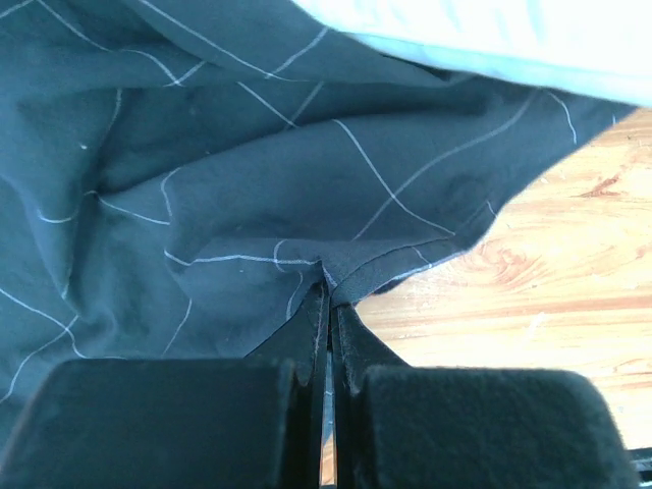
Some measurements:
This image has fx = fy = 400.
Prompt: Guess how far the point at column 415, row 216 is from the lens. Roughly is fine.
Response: 20 cm.

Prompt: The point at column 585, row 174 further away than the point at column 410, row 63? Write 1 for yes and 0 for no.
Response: 1

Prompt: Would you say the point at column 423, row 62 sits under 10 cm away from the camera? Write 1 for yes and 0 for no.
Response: 0

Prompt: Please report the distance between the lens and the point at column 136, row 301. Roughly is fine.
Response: 22 cm.

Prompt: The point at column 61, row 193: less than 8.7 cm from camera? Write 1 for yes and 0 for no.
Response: 0

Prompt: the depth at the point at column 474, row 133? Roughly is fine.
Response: 19 cm.

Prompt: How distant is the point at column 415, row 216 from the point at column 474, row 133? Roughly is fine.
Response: 5 cm.

